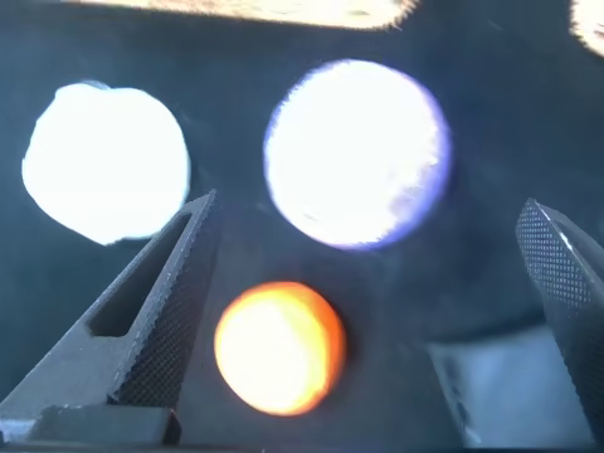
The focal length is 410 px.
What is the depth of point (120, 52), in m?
0.288
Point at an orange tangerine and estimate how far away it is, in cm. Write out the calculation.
Position in the image: (279, 346)
Opposite edges: (234, 299), (328, 393)
Span in the image = sqrt((328 - 234)^2 + (393 - 299)^2) = 133 px
Real span ≈ 7.7 cm
Depth = focal length * real span / span in the image = 410 * 7.7 / 133 = 23.7 cm
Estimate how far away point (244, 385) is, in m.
0.232
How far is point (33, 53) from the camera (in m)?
0.308
